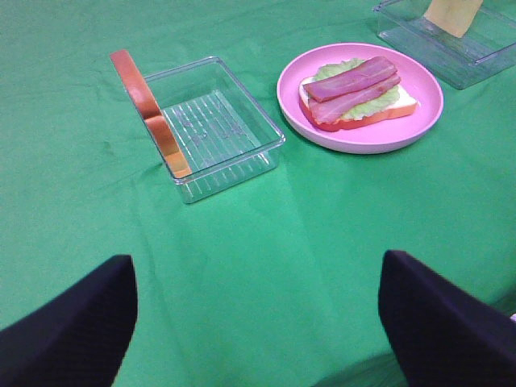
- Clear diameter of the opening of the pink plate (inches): 7
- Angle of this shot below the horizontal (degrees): 52
